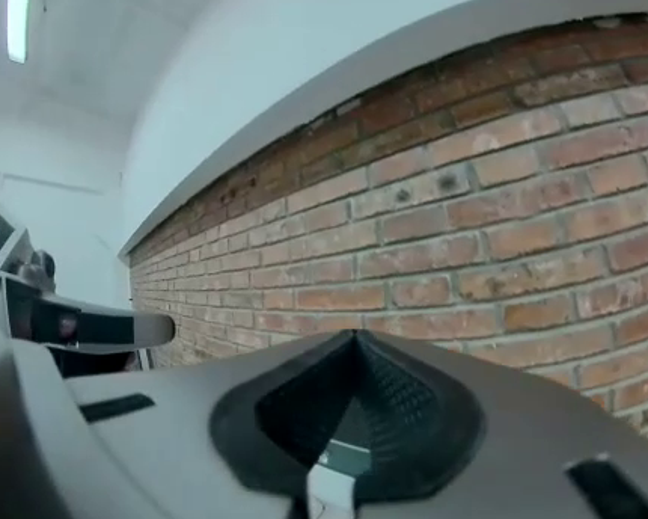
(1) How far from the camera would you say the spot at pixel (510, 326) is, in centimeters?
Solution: 29.1cm
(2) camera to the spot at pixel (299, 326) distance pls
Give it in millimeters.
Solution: 566mm
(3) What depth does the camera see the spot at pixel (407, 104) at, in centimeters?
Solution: 37.4cm
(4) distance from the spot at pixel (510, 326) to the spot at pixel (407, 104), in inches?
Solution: 17.9in
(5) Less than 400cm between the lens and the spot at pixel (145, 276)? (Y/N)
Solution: Y
